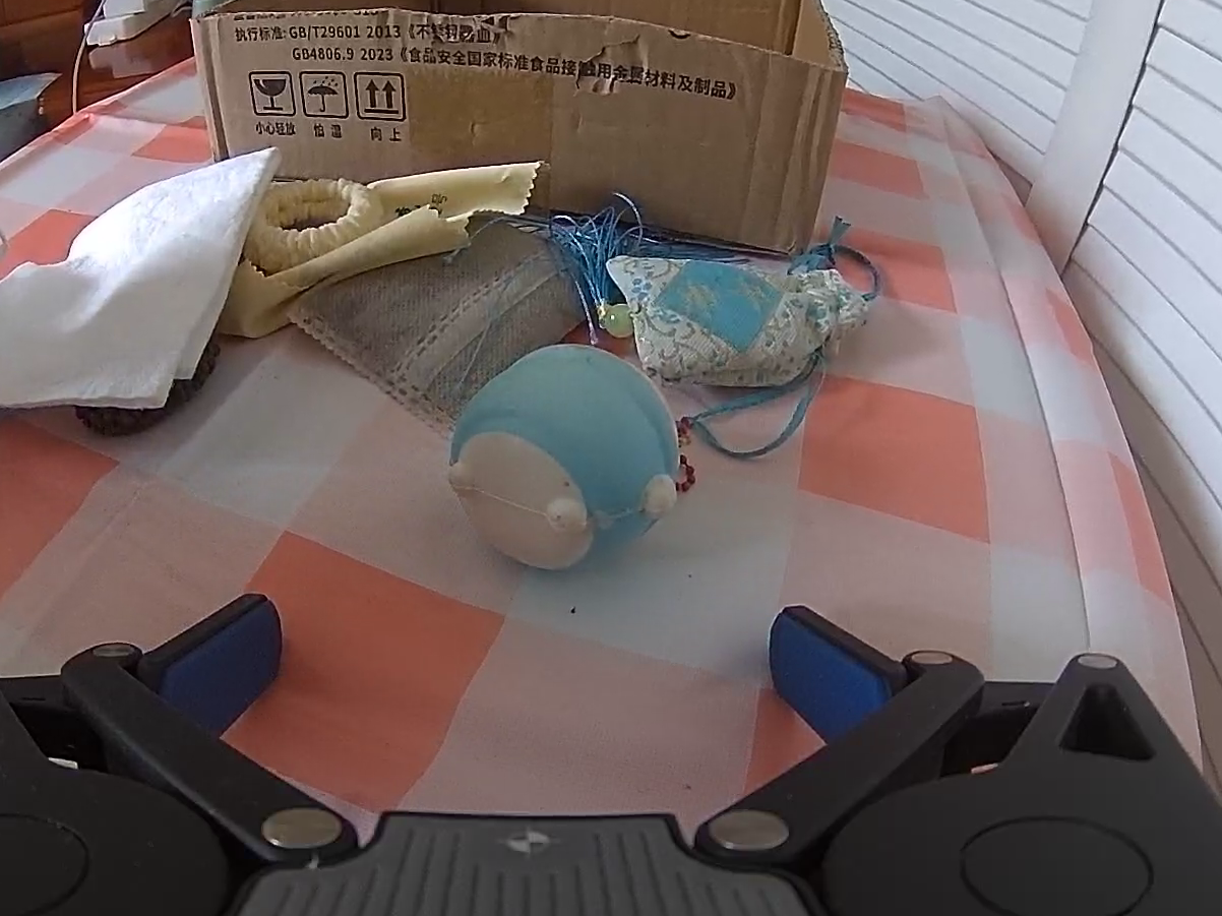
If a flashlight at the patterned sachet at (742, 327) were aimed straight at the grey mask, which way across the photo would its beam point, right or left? left
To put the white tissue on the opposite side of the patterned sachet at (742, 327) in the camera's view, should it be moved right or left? right
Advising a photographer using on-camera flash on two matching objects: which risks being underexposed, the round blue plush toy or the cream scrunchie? the cream scrunchie
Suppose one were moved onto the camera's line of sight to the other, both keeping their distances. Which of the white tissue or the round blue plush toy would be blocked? the white tissue
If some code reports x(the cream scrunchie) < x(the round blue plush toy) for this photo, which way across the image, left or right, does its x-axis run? right
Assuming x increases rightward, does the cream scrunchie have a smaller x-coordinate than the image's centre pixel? yes
